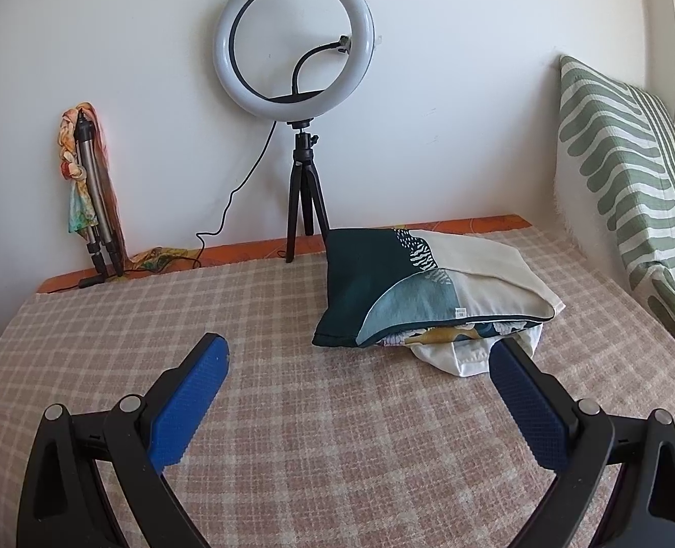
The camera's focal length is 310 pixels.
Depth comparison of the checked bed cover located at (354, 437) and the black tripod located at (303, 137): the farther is the black tripod.
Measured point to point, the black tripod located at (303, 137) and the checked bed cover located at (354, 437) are 16.0 inches apart.
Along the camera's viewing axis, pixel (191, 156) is 18.9 inches out.
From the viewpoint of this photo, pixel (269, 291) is 17.7 inches away.
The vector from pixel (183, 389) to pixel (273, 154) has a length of 19.5 inches.
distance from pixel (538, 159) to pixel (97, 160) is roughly 36.1 inches
